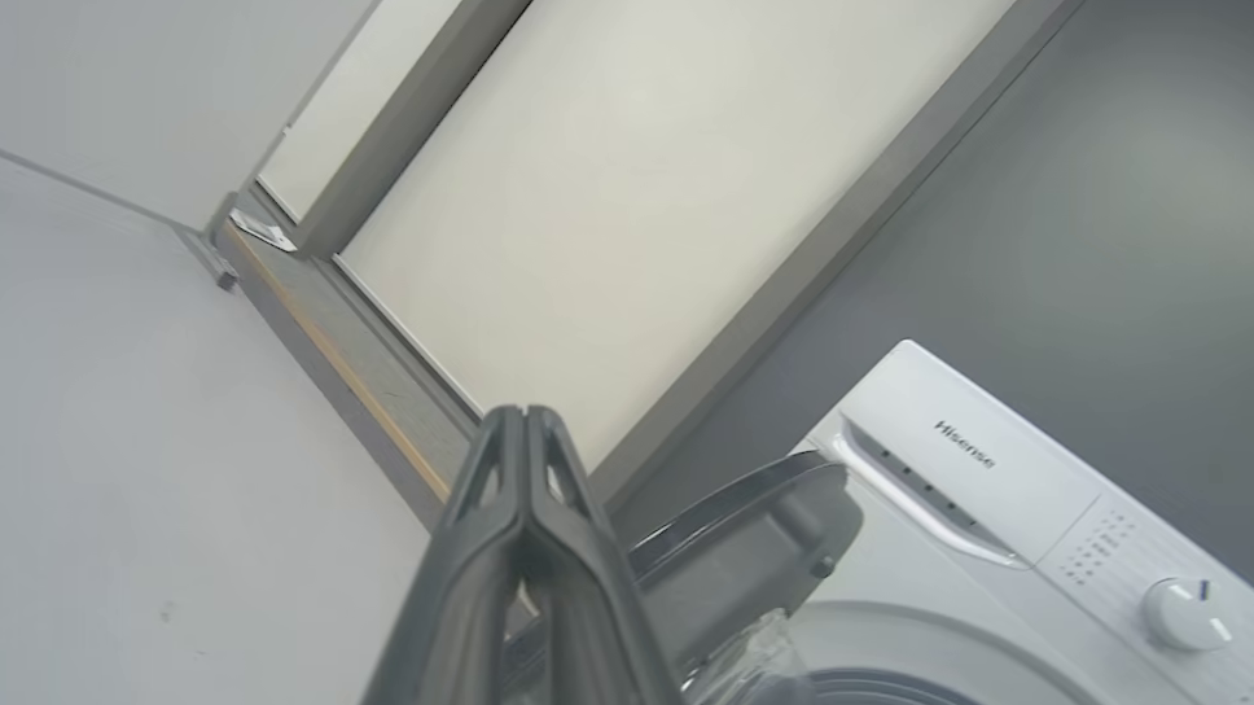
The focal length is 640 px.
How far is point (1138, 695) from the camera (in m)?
0.473
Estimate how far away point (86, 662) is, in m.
0.749
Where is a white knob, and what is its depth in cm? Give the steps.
Location: (1182, 612)
Edge pixels: (1167, 579), (1198, 652)
Size in pixels = √((1198 - 1167)² + (652 - 579)²) = 79 px
Physical size ≈ 6.0 cm
Depth = focal length · physical size / size in pixels = 640 · 6.0 / 79 = 48.6 cm
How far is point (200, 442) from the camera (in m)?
1.243
